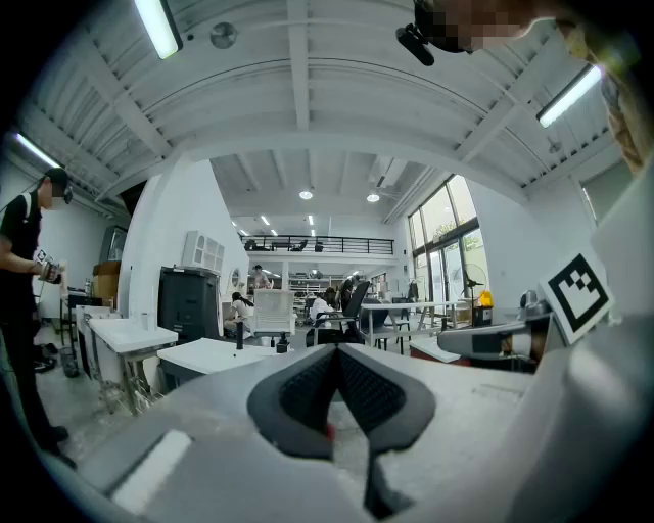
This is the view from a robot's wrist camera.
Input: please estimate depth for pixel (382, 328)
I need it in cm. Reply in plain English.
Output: Relative to the camera, pixel (382, 328) sits at a depth of 167.3 cm.
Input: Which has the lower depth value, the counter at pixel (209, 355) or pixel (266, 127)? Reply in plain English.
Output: Between pixel (266, 127) and the counter at pixel (209, 355), the nearer to the camera turns out to be the counter at pixel (209, 355).
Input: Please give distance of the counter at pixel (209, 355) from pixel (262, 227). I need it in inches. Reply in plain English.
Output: The 3D distance between the counter at pixel (209, 355) and pixel (262, 227) comes to 286.3 in.
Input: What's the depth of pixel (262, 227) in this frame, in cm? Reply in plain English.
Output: Pixel (262, 227) sits 702.6 cm from the camera.
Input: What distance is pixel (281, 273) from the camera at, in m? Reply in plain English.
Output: In this image, the depth of pixel (281, 273) is roughly 6.440 m.
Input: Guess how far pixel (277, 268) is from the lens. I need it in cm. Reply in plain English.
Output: The z-distance from the camera to pixel (277, 268) is 644.9 cm.
